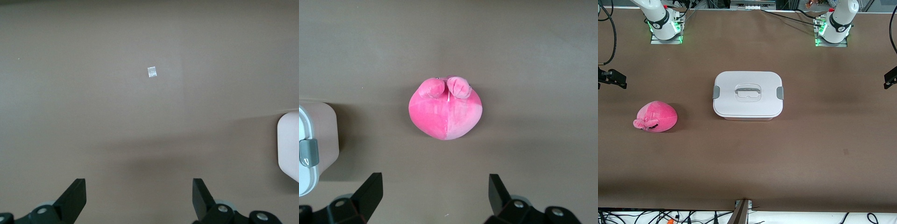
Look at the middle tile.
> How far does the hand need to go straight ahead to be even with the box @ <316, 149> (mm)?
254
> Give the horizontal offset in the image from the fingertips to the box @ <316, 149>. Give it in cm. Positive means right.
-30.0
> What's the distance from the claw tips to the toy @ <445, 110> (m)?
0.250
